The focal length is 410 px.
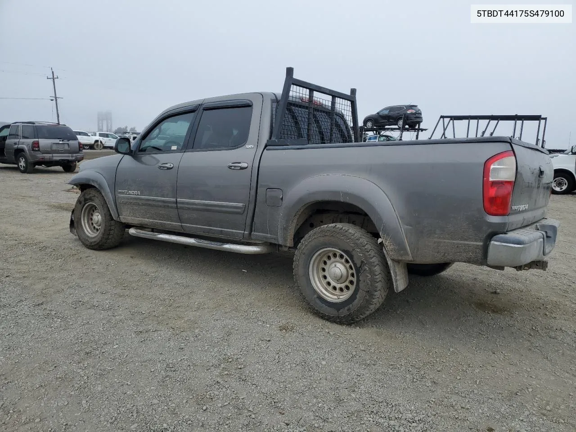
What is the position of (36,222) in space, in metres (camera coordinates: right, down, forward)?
(-4.21, 0.10, 6.92)

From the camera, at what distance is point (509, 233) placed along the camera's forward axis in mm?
2721

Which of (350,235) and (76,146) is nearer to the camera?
(350,235)

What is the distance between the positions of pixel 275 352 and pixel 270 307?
31.4 inches

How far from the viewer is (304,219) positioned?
142 inches

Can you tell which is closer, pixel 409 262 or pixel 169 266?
pixel 409 262

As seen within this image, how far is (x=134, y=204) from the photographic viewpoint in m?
4.82

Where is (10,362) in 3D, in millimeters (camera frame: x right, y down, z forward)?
(-1779, 936, 2650)

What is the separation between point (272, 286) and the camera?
419 centimetres

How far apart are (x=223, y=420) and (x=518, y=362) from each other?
6.65 ft

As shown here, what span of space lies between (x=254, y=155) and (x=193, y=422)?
7.75 ft

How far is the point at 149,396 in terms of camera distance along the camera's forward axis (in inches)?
92.3

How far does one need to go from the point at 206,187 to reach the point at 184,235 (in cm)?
101

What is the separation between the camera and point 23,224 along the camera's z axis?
6.66 m

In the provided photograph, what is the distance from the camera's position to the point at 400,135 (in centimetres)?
573

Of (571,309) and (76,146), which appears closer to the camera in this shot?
(571,309)

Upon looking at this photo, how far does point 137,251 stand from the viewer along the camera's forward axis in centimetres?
536

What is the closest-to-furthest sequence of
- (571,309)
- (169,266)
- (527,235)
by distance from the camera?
(527,235) → (571,309) → (169,266)

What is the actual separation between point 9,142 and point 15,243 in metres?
12.0

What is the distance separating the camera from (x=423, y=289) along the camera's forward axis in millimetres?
4191

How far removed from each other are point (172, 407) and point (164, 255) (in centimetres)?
312

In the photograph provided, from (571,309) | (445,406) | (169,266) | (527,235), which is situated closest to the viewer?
(445,406)

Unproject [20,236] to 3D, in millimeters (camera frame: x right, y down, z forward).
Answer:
(-3796, 291, 5875)
